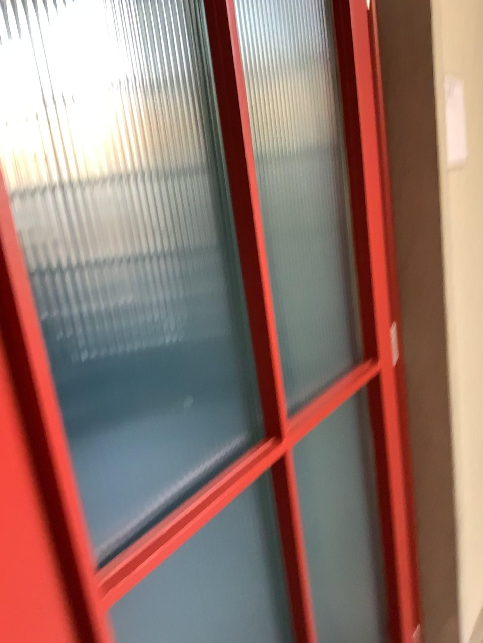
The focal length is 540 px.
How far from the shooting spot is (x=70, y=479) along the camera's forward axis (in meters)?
0.54

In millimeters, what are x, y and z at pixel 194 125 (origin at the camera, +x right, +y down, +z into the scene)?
(-68, -273, 758)

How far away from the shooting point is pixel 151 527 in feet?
2.22

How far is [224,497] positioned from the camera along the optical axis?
0.74 meters

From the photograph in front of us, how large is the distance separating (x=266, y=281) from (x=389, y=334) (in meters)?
0.51

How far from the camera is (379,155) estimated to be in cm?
122

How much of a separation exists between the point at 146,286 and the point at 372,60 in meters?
0.81

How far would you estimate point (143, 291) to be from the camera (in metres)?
0.70

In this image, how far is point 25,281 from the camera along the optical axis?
0.50 metres

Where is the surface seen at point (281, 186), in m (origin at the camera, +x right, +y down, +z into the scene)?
(0.10, -0.34, 1.39)

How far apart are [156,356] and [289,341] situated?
0.67 metres

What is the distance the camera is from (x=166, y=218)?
72 centimetres

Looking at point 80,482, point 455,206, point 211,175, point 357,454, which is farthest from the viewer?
point 455,206

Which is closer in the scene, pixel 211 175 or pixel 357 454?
pixel 211 175

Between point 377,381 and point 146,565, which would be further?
point 377,381

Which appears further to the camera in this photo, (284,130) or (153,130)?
(284,130)

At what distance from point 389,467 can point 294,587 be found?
0.43m

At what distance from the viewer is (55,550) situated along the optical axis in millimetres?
562

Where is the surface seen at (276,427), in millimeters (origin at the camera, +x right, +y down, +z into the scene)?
(55, 171, 859)

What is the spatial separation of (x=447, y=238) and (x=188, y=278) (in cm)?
101

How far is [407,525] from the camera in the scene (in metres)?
1.43

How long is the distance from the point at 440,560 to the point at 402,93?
120 cm

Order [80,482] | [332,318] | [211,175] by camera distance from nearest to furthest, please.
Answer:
[80,482] < [211,175] < [332,318]
